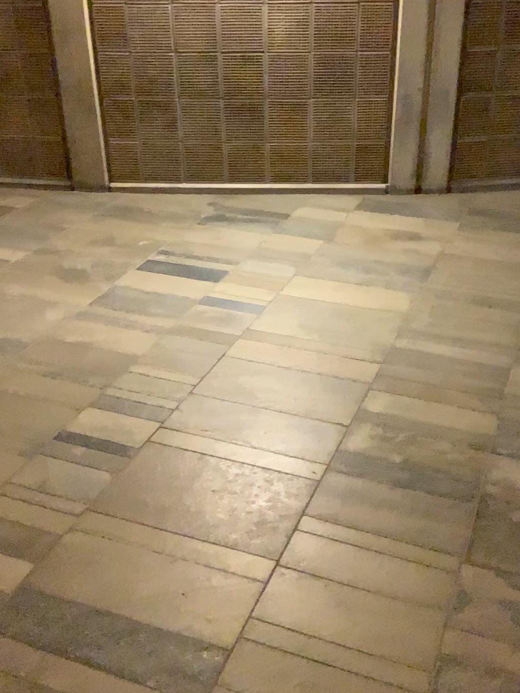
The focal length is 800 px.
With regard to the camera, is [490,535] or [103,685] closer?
[103,685]

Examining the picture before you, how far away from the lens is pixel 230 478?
8.12ft

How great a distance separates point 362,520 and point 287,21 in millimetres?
3041

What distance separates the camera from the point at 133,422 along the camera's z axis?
9.00ft

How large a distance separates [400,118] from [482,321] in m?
1.69

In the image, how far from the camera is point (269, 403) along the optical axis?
111 inches

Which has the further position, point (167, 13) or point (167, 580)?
point (167, 13)

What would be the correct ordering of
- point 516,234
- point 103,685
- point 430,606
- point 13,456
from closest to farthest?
point 103,685, point 430,606, point 13,456, point 516,234

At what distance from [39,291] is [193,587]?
1.98 metres

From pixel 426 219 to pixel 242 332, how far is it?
1.59 meters

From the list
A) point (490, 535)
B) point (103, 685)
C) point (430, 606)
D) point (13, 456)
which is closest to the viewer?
point (103, 685)

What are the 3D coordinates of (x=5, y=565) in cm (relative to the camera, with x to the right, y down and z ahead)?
(-67, 58, 217)

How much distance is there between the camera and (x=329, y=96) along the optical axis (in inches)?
177

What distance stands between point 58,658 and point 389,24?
3620mm

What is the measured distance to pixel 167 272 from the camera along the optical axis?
381 centimetres

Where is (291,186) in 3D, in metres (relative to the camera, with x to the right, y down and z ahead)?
(0.19, -0.96, 4.74)

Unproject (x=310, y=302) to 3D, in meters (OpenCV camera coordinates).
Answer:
(0.22, -0.19, 3.50)

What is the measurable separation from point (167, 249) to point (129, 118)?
3.53ft

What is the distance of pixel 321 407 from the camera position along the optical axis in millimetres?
2793

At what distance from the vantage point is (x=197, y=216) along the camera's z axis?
445 cm

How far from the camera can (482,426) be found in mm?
2674

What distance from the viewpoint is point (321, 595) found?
6.72 ft

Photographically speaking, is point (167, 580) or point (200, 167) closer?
point (167, 580)
